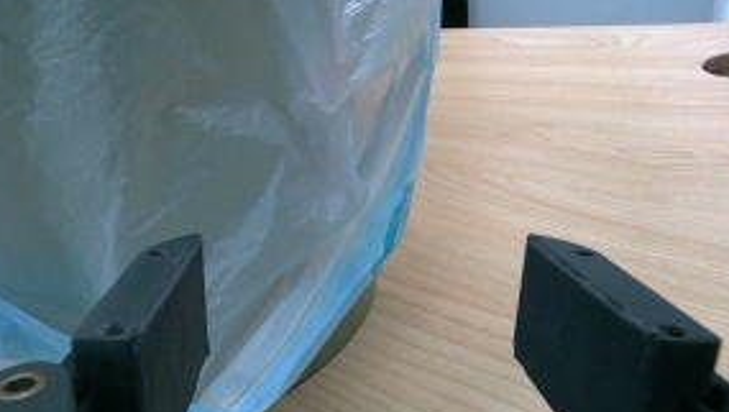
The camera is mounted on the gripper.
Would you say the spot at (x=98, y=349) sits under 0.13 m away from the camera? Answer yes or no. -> Yes
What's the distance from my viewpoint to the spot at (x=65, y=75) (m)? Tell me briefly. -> Around 0.129 m.
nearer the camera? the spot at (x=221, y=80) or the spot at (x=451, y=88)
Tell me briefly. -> The spot at (x=221, y=80), I think.
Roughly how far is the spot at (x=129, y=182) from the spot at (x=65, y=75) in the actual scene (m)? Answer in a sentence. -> It's about 0.029 m.
